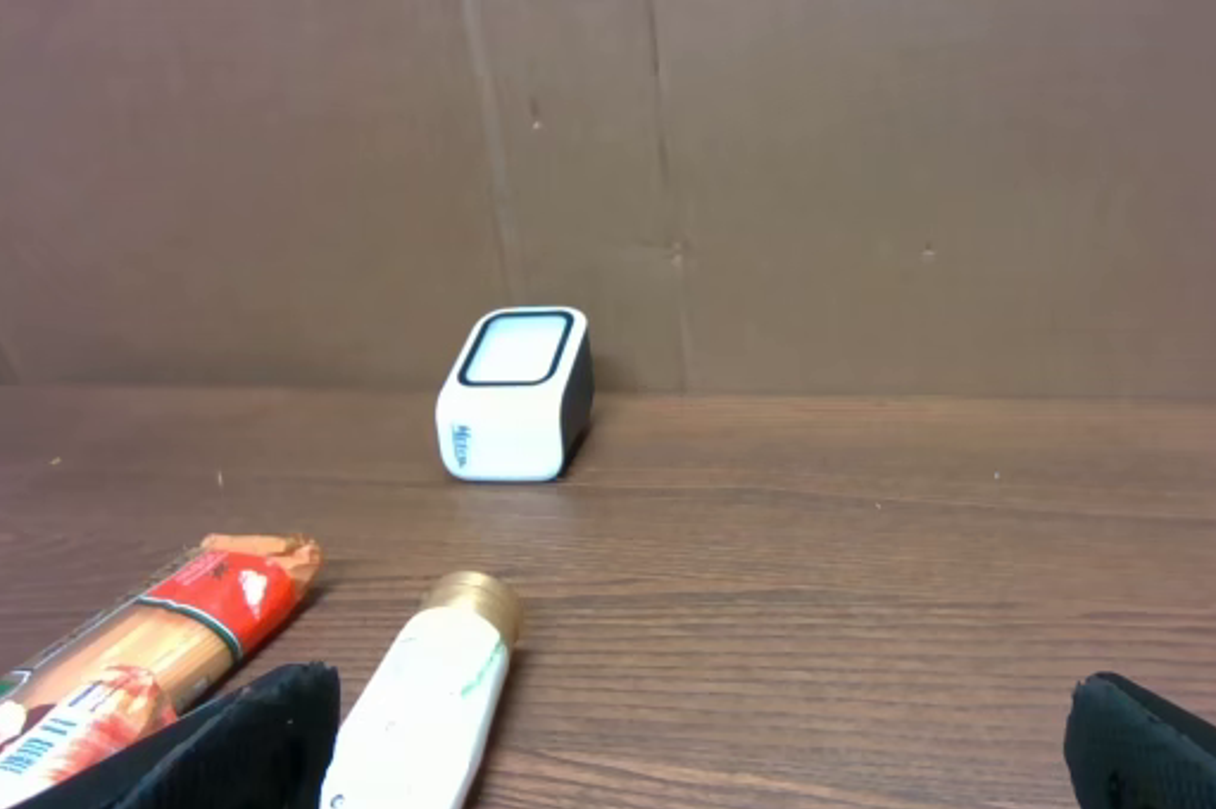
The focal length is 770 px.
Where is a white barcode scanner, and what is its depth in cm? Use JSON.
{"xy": [515, 396], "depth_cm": 52.3}
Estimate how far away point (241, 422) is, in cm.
67.6
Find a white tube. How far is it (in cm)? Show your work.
Location: (410, 741)
Opposite edges: (358, 703), (483, 742)
Size in pixels = sqrt((483 - 358)^2 + (742 - 703)^2) = 131 px
Actual size: about 5.4 cm
Distance = focal length * actual size / size in pixels = 770 * 5.4 / 131 = 31.7 cm
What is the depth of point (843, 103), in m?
0.547
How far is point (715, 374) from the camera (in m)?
0.661
